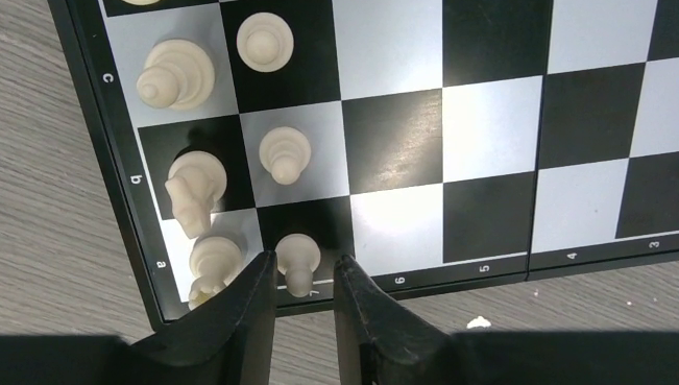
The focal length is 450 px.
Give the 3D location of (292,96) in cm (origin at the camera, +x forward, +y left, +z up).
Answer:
(13.7, 1.4, 2.9)

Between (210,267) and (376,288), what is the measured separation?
2.37 inches

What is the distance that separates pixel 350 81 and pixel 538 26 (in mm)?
58

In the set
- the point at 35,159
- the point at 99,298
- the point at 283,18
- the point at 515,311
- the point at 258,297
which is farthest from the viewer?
the point at 515,311

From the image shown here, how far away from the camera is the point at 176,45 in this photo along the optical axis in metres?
0.123

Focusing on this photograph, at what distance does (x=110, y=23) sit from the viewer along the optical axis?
12.3 centimetres

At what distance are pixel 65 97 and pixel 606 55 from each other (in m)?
0.173

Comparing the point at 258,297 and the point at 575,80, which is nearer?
the point at 258,297

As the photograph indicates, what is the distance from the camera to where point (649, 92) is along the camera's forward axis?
0.494 feet

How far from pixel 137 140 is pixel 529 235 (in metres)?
0.137

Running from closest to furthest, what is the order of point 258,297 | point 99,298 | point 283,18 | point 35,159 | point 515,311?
point 258,297 < point 283,18 < point 35,159 < point 99,298 < point 515,311

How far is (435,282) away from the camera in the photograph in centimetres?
16.9

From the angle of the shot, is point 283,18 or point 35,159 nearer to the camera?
point 283,18

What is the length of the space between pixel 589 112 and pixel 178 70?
0.128 meters

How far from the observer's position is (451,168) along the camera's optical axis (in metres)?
0.152

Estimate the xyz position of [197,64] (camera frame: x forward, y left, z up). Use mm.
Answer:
(125, 40, 36)

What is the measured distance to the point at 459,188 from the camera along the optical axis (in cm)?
15.5

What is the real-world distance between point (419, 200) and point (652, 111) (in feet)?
0.264

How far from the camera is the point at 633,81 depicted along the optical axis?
14.9 centimetres

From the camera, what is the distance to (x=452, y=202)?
0.515 ft

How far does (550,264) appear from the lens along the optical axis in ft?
0.564

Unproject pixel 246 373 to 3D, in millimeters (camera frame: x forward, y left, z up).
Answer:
(79, 17, -33)
